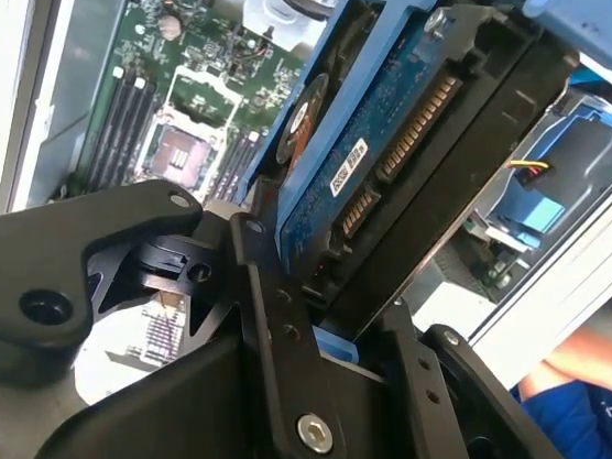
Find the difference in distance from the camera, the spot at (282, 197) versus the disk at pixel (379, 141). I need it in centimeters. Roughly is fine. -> 4
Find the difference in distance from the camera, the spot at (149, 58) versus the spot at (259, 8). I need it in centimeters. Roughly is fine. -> 9
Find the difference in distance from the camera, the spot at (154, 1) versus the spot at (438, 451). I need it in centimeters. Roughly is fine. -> 31
